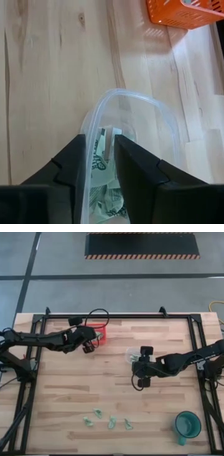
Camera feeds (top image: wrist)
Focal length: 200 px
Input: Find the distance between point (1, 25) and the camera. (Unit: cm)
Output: 17.6
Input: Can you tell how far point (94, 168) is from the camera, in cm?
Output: 17.7
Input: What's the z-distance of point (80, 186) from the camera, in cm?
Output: 7.7
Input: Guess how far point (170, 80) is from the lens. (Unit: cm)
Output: 29.3
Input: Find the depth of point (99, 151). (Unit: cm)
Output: 19.2
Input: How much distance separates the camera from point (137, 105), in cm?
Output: 25.0
